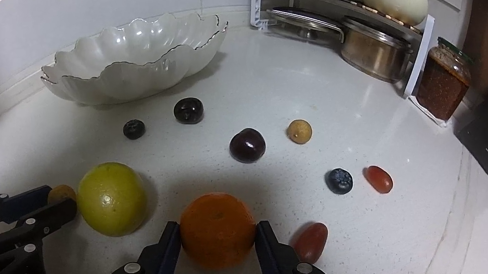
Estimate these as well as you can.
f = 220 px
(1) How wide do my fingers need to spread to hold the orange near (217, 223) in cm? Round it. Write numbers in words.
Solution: four centimetres
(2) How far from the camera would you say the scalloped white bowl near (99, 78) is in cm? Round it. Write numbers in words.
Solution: eighteen centimetres
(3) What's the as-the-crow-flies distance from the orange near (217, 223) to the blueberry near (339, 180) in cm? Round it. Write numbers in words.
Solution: eleven centimetres
